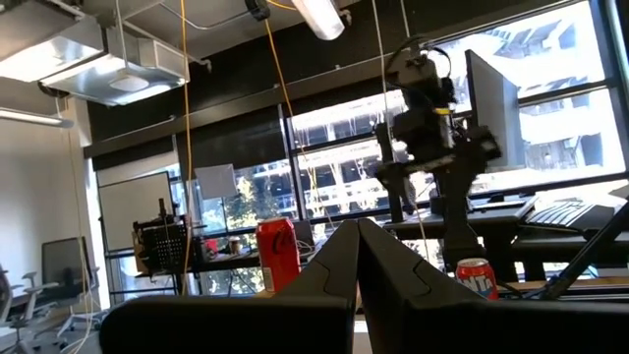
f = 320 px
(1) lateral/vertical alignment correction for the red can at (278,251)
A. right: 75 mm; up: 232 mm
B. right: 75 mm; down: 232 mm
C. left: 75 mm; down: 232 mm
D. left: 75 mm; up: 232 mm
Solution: C
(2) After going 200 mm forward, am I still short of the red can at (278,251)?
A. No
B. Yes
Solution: B
